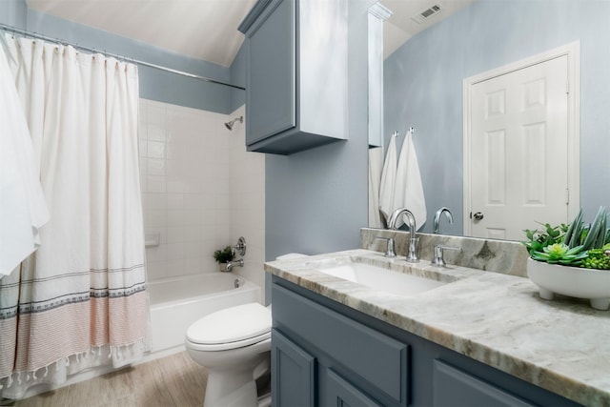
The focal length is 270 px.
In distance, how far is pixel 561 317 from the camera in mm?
522

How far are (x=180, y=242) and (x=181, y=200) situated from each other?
1.34 ft

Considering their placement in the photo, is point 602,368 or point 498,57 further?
point 498,57

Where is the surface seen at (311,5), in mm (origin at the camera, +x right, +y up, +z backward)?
(29, 943, -1292)

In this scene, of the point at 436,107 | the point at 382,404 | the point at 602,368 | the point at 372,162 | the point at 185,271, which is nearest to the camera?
the point at 602,368

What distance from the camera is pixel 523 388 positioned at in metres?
0.40

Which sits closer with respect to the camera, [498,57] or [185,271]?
[498,57]

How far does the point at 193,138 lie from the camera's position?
8.95 ft

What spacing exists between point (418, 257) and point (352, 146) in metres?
0.64

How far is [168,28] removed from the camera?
233 cm

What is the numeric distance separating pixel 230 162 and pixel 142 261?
1.41 m

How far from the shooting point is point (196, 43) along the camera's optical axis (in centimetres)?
252

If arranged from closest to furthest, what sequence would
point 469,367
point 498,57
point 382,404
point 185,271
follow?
point 469,367 → point 382,404 → point 498,57 → point 185,271

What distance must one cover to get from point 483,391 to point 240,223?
241cm

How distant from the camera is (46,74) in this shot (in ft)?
5.19

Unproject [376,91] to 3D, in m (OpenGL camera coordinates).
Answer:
(0.35, 0.54, -1.31)

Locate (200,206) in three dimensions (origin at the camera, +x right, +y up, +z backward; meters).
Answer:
(-1.06, -0.03, -2.76)

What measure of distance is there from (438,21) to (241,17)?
6.24 feet

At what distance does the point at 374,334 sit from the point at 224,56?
2.95 meters

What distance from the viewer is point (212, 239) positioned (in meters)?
2.81

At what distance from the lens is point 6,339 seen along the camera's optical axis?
4.67 feet

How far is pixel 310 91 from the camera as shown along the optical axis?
4.25ft

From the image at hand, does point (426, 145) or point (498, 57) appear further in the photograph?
point (426, 145)
